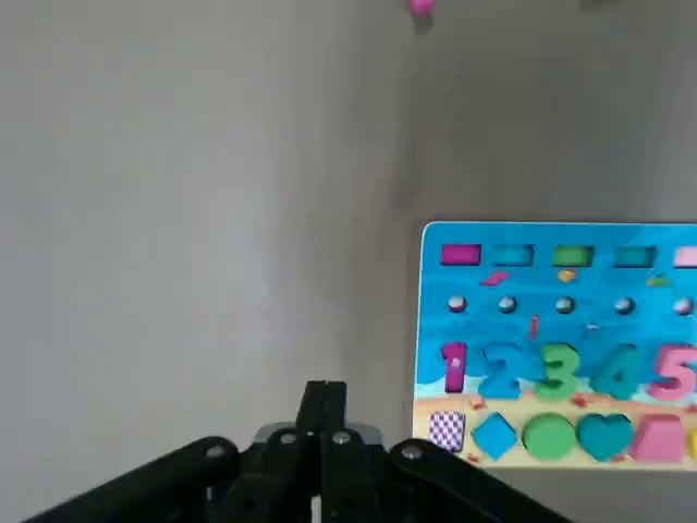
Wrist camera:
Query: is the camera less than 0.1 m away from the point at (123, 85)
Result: No.
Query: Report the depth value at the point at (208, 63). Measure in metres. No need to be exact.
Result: Maybe 0.25 m.
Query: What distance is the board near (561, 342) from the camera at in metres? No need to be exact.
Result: Close to 0.28 m.
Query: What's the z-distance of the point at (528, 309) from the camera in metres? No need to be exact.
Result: Its depth is about 0.28 m.
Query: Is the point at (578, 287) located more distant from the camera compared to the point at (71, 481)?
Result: No.
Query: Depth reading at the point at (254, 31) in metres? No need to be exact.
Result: Its depth is about 0.24 m.
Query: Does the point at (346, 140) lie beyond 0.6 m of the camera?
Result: No.
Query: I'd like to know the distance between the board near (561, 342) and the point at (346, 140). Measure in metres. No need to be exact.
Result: That's roughly 0.19 m.
